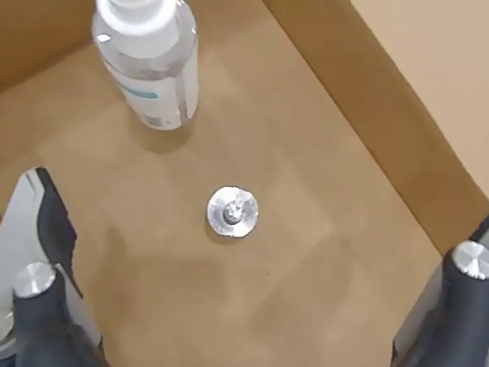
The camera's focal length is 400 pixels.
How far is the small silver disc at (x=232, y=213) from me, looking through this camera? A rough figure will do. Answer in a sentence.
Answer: The small silver disc at (x=232, y=213) appears at a camera distance of 233 millimetres.
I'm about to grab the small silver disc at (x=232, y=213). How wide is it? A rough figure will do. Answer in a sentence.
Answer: A grasp on the small silver disc at (x=232, y=213) requires a jaw opening of about 31 millimetres.
